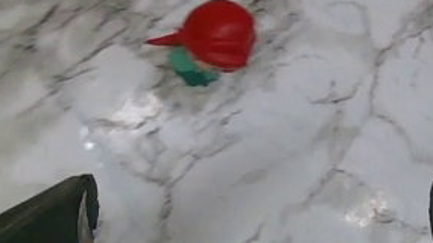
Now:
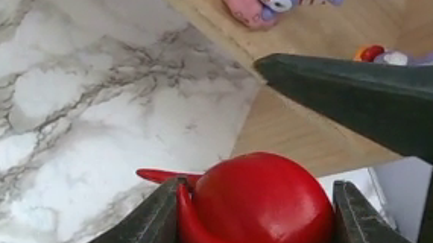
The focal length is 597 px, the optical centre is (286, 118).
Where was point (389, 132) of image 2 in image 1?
moved
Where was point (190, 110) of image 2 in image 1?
out of view
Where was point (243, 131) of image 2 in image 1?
out of view
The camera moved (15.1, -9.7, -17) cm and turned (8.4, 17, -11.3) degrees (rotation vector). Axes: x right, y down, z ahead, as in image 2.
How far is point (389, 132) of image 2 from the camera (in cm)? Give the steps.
Match in image 1: it moved, so can't triangulate
Estimated depth ≈ 17.8 cm
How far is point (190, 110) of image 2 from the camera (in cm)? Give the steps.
Match in image 1: out of view, so can't triangulate
Estimated depth ≈ 64.8 cm
